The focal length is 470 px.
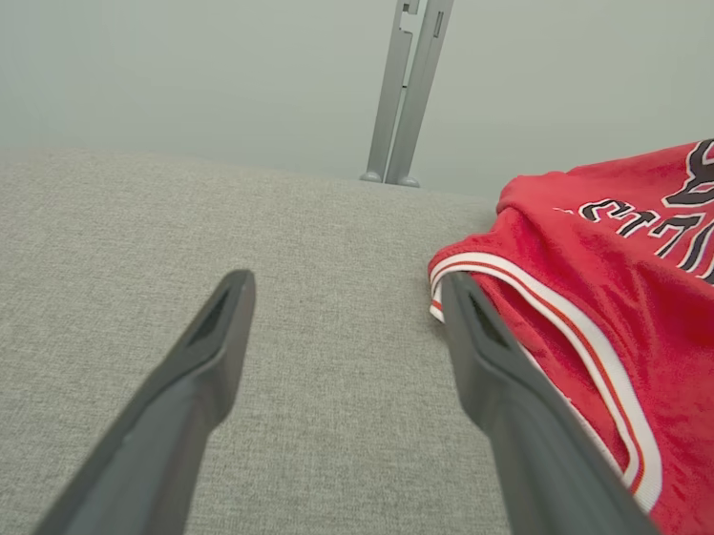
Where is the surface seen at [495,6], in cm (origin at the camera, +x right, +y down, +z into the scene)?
(20.1, -37.9, 67.4)

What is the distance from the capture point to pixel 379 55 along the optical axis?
27.72 inches

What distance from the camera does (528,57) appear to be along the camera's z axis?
0.719 metres

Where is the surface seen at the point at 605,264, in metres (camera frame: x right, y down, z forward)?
(0.143, -0.002, 0.274)

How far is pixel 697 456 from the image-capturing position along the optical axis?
21.6 centimetres

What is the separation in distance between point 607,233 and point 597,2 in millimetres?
578

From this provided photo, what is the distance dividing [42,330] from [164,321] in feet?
0.209

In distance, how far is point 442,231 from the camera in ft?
1.313

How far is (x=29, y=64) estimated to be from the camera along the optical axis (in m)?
0.669

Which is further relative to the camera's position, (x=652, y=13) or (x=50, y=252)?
(x=652, y=13)

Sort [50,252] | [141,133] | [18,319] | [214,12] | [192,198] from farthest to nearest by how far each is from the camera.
[141,133] > [214,12] > [192,198] > [50,252] > [18,319]

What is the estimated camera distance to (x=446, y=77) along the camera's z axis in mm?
728

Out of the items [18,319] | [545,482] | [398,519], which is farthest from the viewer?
[18,319]

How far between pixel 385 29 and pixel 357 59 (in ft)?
0.191

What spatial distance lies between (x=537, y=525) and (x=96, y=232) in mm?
337

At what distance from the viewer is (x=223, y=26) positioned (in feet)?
2.177

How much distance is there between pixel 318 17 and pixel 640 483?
0.674m

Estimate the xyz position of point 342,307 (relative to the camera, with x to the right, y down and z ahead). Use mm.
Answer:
(-9, 25, 293)

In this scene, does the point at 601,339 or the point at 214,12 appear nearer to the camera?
the point at 601,339

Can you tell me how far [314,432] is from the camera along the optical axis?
22.3 cm

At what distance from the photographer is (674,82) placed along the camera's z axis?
75.5 cm

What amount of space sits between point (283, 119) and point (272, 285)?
20.47 inches

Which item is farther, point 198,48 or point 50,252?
point 198,48
